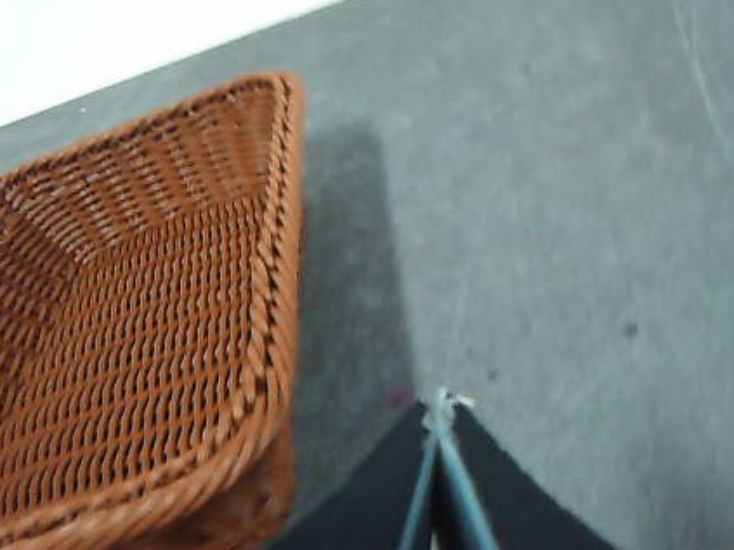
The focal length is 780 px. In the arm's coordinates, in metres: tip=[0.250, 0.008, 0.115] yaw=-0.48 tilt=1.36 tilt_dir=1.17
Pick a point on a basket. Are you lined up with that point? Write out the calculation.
Basket: at (87, 356)
Going straight down, the gripper lands: below the picture
Error right in the picture ≈ -0.197 m
Error up in the picture ≈ 0.174 m
Picture right, in the arm's axes = (cos(yaw), sin(yaw)) = (cos(-0.48), sin(-0.48)) = (0.887, -0.462)
Picture up, in the arm's axes = (-sin(yaw), cos(yaw)) = (0.462, 0.887)
Move = error right × picture right + error up × picture up = -0.197 × (0.887, -0.462) + 0.174 × (0.462, 0.887) = (-0.094, 0.245) m
Goal = tip + move = (0.250, 0.008) + (-0.094, 0.245) = (0.156, 0.253) m
Length of the move = √((-0.094)² + 0.245²) = 0.262 m
Lined up (within 0.02 m)? 0.262 ≥ 0.02, so no
